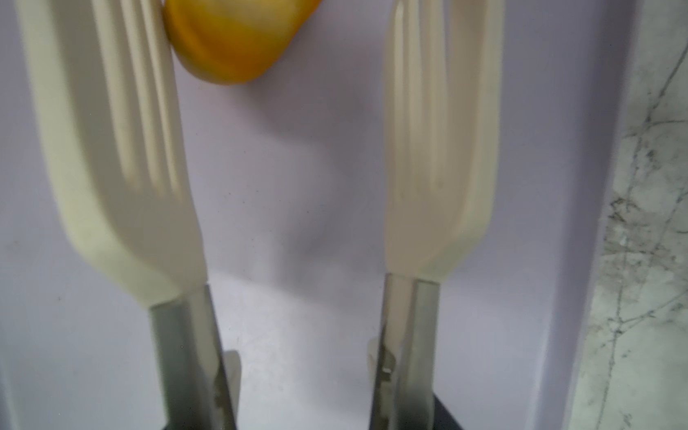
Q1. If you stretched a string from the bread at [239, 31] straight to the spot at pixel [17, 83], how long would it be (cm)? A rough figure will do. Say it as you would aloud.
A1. ten centimetres

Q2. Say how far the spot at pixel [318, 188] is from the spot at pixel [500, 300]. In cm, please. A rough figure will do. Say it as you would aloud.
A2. ten centimetres

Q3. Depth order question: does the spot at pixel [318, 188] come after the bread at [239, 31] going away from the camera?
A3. yes

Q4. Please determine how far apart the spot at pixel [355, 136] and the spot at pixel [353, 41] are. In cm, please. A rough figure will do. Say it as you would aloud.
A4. three centimetres

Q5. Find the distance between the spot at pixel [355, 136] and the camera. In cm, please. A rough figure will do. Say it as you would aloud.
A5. eleven centimetres

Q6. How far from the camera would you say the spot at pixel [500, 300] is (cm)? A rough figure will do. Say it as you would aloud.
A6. fourteen centimetres

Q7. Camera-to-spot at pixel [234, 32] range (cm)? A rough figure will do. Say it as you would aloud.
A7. eight centimetres

